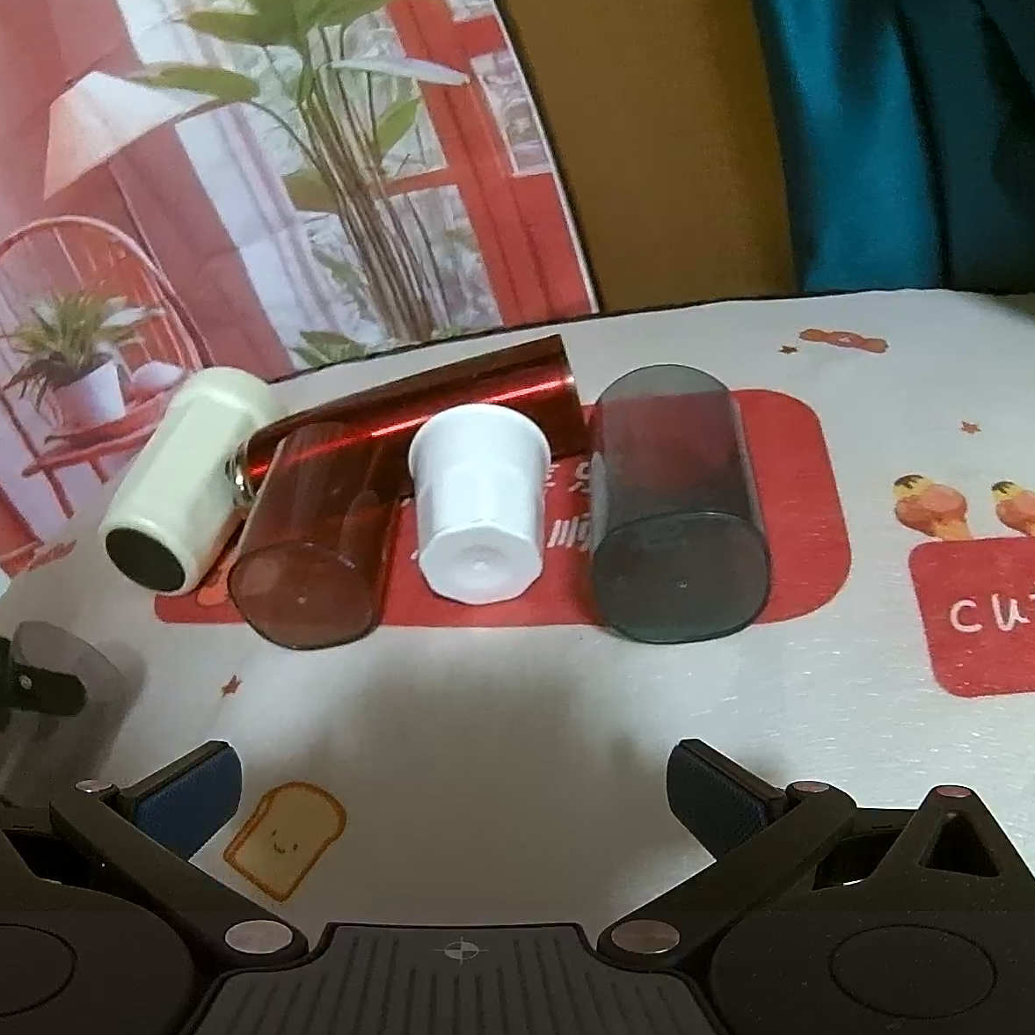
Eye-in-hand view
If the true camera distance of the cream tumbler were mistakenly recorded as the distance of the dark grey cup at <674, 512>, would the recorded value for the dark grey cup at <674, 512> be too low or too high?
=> too high
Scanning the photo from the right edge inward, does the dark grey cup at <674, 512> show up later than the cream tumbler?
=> no
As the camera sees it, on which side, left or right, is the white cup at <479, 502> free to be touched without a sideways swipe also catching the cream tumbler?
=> right
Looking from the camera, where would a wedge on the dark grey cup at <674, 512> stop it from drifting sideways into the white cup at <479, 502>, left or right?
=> left
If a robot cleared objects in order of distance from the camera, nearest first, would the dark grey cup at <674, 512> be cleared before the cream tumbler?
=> yes
